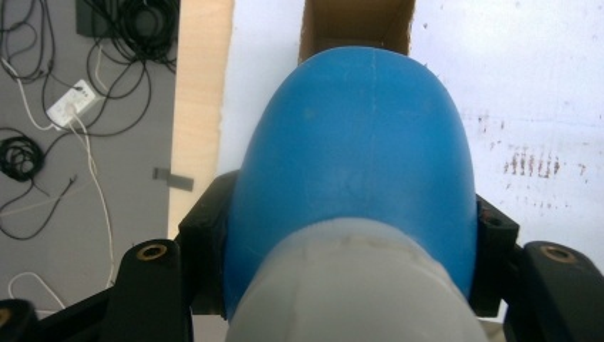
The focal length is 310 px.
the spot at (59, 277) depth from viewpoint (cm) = 131.5
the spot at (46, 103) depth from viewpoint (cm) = 122.2
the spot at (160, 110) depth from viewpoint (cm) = 117.7
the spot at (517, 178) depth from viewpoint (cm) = 42.3
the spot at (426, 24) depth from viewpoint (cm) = 41.5
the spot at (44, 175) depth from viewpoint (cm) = 126.1
